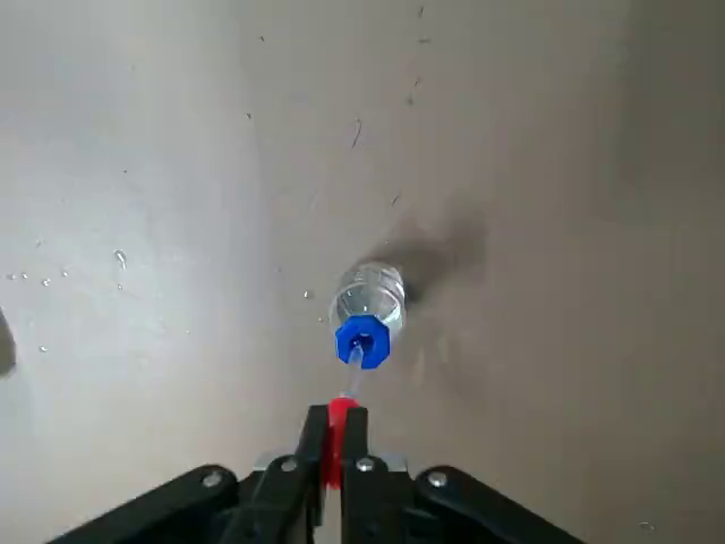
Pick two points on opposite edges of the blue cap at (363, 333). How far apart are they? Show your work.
Real size ≈ 3.5 cm
Edges: (363, 315), (363, 368)
Size in pixels = 368 − 315 = 53 px
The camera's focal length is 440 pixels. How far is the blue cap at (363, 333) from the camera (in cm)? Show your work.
Depth = focal length × real size ÷ size in pixels = 440 × 3.5 ÷ 53 = 29.1 cm
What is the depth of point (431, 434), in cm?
42.0
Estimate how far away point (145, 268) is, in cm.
38.4
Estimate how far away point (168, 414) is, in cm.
42.9
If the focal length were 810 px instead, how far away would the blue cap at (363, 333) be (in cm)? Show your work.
Depth = focal length × real size ÷ size in pixels = 810 × 3.5 ÷ 53 = 53.5 cm
